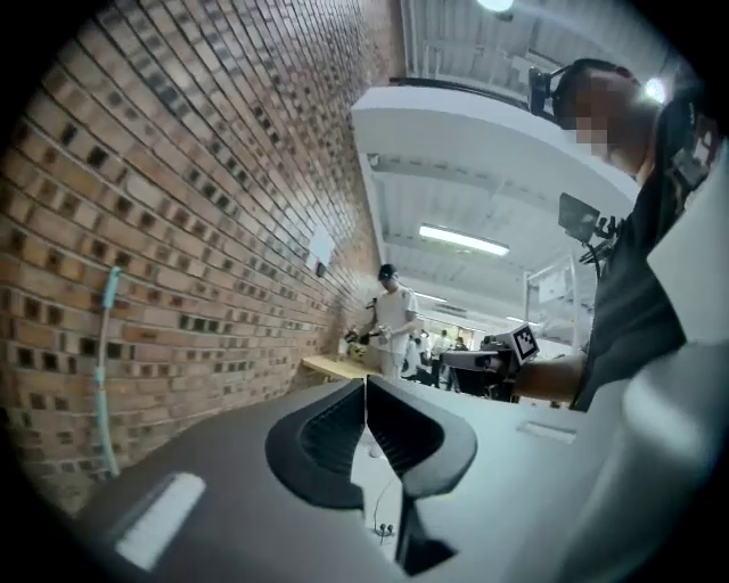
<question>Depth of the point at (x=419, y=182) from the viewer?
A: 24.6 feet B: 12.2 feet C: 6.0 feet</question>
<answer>C</answer>
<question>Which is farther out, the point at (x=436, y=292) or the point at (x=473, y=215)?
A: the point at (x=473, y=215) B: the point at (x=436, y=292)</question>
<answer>B</answer>
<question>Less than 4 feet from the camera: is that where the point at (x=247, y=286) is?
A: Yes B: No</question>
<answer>A</answer>
